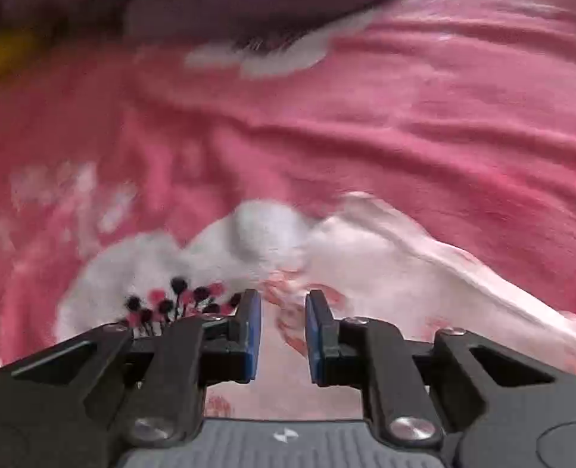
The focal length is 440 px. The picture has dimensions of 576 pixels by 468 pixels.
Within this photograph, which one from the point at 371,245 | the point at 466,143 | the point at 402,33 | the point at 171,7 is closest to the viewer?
the point at 371,245

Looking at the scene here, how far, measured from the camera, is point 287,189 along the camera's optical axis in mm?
263

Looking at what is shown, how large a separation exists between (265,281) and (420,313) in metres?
0.08

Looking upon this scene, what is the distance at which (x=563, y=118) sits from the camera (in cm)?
24.8

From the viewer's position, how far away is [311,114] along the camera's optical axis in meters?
0.31

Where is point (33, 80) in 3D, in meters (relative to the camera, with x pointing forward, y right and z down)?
(0.548, -0.380, -0.219)

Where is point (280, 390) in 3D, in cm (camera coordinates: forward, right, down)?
(17.9, -0.3, 6.6)

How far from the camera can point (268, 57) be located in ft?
1.35

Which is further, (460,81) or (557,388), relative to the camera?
(460,81)

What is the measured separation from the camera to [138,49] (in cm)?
50.5

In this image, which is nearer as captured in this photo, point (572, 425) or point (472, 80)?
point (572, 425)

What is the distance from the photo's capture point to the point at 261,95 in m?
0.36

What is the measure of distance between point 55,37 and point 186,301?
0.70 m

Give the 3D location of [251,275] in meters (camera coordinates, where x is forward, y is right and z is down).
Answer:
(0.226, -0.019, 0.021)

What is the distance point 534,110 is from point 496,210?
4.07 inches

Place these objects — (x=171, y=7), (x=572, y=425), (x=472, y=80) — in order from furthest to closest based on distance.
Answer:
(x=171, y=7)
(x=472, y=80)
(x=572, y=425)

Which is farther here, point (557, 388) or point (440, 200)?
point (440, 200)

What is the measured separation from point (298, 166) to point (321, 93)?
9.3cm

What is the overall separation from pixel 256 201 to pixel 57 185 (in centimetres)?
19.3

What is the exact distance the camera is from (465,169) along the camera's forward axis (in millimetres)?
237

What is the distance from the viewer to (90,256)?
26.8 cm

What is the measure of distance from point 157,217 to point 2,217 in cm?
17.3

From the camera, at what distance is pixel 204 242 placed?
25.1cm
